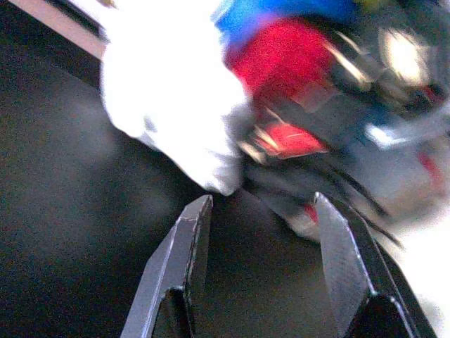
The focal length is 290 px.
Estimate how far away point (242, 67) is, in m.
0.231
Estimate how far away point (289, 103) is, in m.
0.245
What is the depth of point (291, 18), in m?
0.202
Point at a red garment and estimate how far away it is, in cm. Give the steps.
Pixel: (286, 56)
Edge pixels: (241, 80), (325, 38)
Size in the image = √((325 - 241)² + (80 - 38)²) = 94 px
Physical size ≈ 6.9 cm
Depth = focal length · physical size / size in the image = 290 · 6.9 / 94 = 21.3 cm
